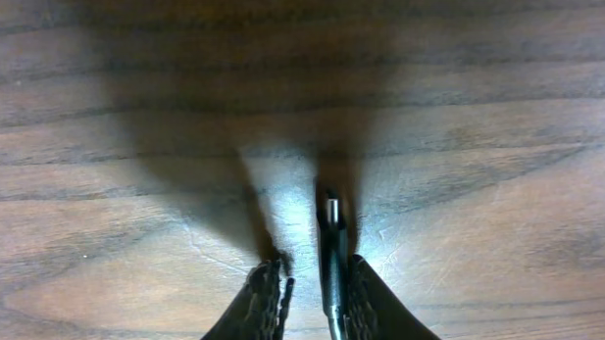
### Report the depth value at the surface at (18, 238). Report lengths in mm.
83 mm.

### Out of the surface at (320, 96) and the surface at (207, 240), which one is the farther away?
The surface at (207, 240).

### What depth does the camera see the surface at (373, 69) at (mm)?
62 mm.

### Length of the straight line joining the surface at (449, 91) and the surface at (320, 96) (mm)?
27 mm.

### What's the distance to the surface at (263, 121) from the camera position (mm)?
67 mm.

